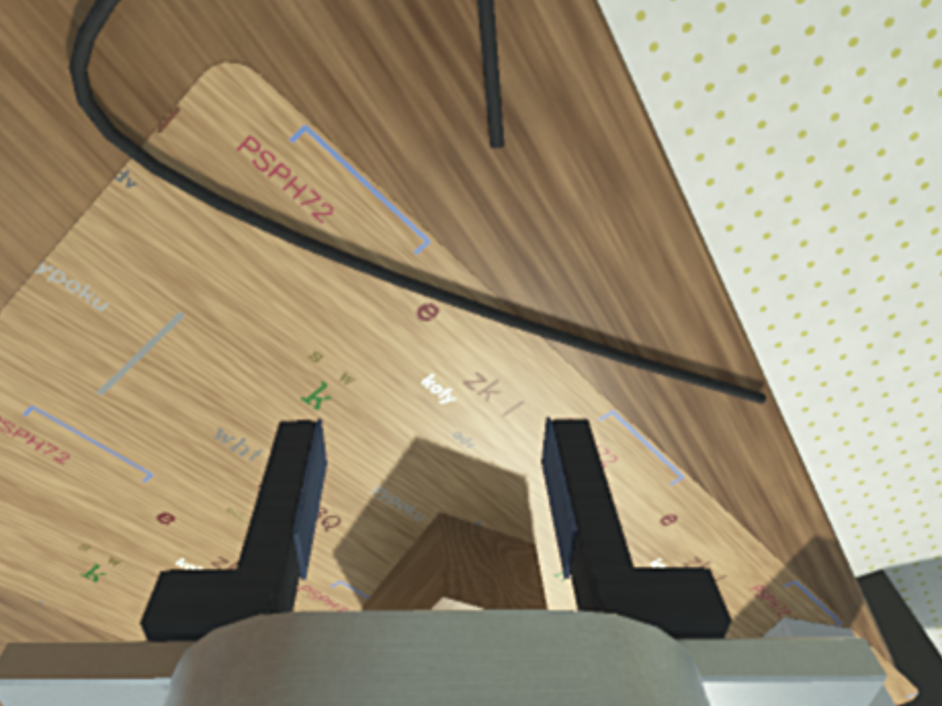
State the lateral offset of the spot at (x=277, y=93) with respect to the gripper tips. Answer in a sentence.
I'd say 5.0 centimetres left.
In the wrist camera's image, what's the vertical gap between the spot at (x=277, y=93) and the gripper's pointing direction? Tell me briefly.
Target offset 4.2 centimetres up.
Question for the scene: gripper goes 6 centimetres ahead in its facing direction — is the spot at (x=277, y=93) still beyond it? Write 1 for yes and 0 for no.
1
